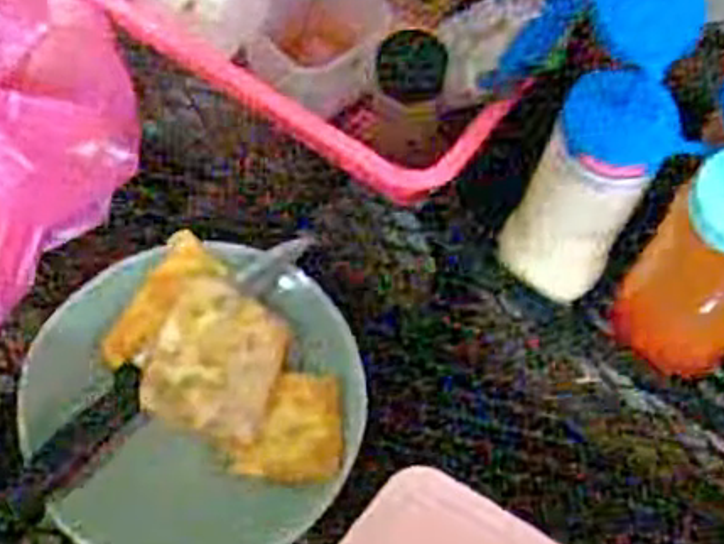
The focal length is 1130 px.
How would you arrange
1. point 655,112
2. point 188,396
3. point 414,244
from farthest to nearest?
point 414,244, point 188,396, point 655,112

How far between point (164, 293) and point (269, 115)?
13.9cm

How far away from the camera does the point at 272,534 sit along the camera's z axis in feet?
2.19

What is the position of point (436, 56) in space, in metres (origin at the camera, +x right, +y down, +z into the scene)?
(0.046, -0.134, 0.704)

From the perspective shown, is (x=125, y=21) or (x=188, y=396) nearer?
(x=188, y=396)

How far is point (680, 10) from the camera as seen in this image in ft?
2.01

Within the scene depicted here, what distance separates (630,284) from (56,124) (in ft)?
1.20

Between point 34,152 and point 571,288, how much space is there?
13.37 inches

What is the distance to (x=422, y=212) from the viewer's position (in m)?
0.73

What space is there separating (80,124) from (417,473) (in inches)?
11.77

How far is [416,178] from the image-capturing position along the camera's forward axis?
0.72 meters

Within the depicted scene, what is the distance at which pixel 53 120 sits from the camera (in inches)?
26.63

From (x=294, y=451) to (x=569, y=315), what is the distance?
0.634 ft

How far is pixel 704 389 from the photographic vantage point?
690mm

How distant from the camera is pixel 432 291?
732 mm

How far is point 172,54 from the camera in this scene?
0.75 m

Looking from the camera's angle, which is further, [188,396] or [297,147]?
[297,147]

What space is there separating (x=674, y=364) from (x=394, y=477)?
0.599ft

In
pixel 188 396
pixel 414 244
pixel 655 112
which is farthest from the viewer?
pixel 414 244

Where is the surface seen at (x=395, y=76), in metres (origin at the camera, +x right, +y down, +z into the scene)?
(0.021, -0.123, 0.712)

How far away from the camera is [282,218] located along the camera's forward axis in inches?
29.43

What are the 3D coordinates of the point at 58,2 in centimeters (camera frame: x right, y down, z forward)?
(-20.3, -18.0, 74.2)

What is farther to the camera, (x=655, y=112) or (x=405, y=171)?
(x=405, y=171)
